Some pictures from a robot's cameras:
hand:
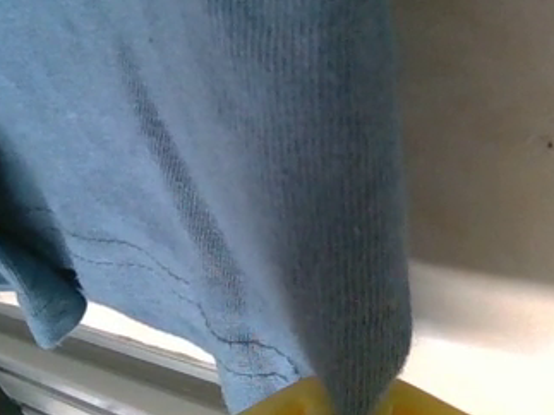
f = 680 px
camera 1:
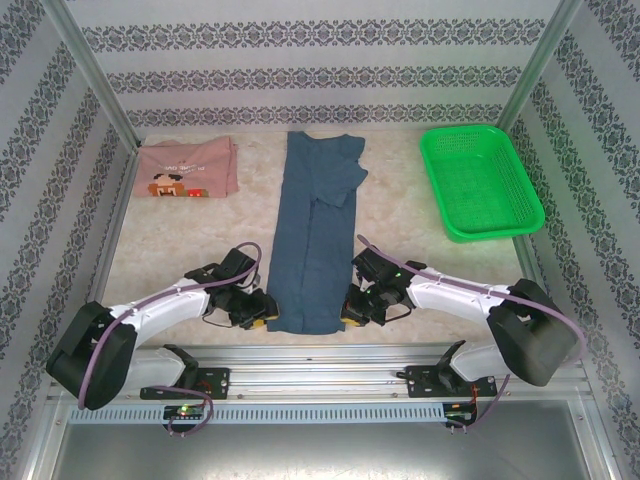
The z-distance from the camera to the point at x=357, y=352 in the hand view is 8.6 centimetres.
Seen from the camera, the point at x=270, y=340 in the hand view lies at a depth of 14.1 centimetres.
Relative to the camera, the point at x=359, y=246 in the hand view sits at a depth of 8.1 centimetres.
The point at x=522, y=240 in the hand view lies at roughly 9.4 centimetres from the camera.
